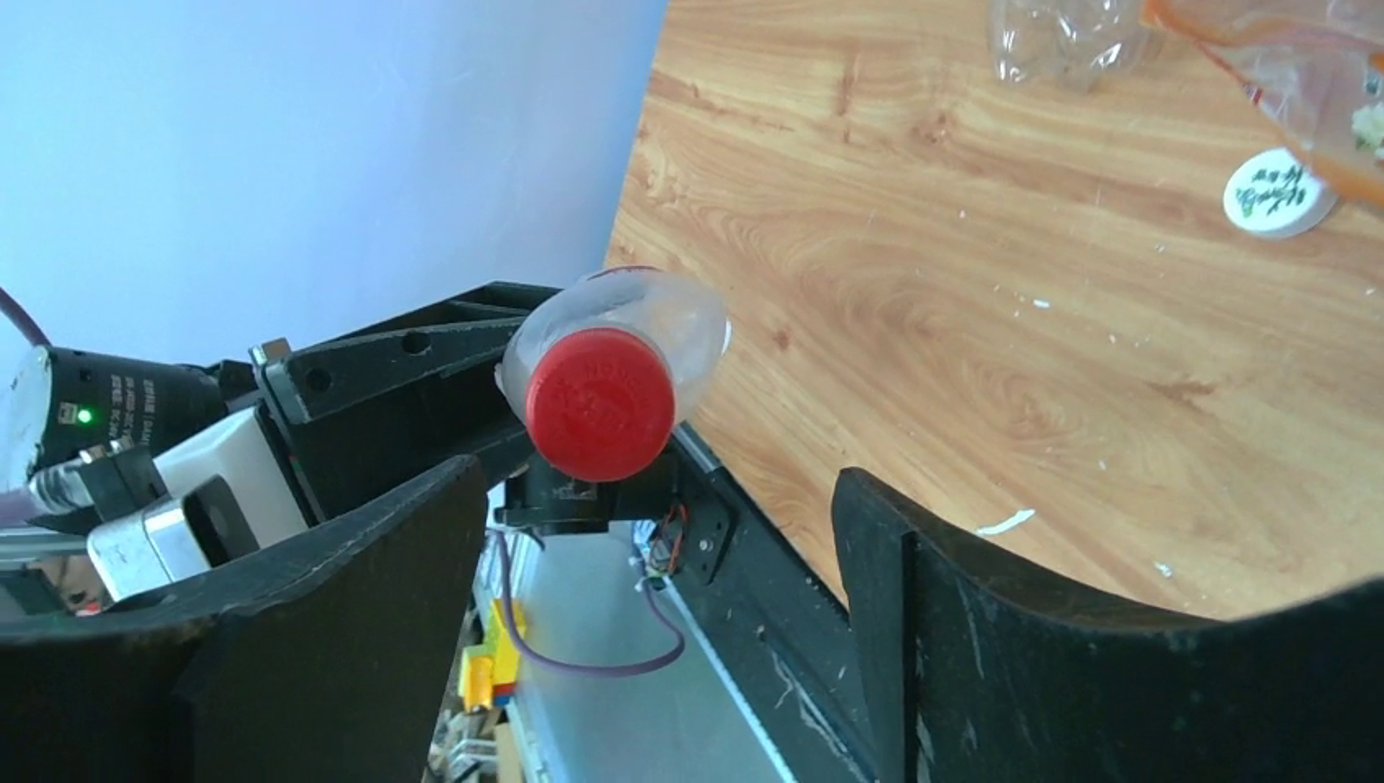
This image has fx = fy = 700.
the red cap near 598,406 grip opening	3.0 cm
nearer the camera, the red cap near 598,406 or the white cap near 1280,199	the red cap
